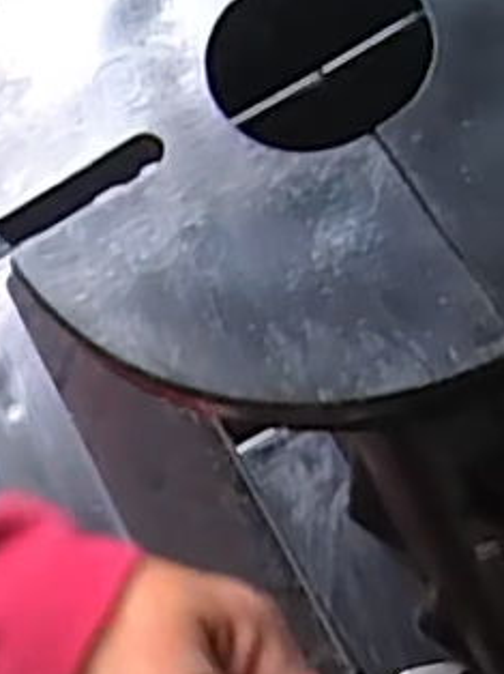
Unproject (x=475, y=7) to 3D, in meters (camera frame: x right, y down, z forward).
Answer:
(0.035, -0.052, 0.202)

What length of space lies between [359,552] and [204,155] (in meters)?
0.15

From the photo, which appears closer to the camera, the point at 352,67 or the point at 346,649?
the point at 352,67

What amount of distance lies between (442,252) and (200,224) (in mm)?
38

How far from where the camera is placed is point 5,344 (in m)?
0.43

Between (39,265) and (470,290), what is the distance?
0.223 ft

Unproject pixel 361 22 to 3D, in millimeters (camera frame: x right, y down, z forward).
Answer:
(18, -52, 210)

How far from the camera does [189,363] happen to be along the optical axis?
0.19 metres

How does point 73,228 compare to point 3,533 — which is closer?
point 73,228

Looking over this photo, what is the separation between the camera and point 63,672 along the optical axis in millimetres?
270

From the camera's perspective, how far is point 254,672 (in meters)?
0.29

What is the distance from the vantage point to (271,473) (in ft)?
1.08

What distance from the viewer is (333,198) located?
19.5 cm

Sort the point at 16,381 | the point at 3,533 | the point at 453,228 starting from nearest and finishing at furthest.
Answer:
the point at 453,228
the point at 3,533
the point at 16,381

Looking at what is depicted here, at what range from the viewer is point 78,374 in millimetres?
418

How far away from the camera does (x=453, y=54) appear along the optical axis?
0.20 m

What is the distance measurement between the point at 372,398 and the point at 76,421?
0.25m

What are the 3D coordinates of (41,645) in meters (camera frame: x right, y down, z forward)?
(-0.047, 0.068, 0.271)

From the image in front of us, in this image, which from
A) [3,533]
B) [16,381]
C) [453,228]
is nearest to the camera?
[453,228]

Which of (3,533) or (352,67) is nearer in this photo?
(352,67)

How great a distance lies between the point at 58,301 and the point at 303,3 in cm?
6.5

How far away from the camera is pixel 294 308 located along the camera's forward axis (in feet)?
0.62
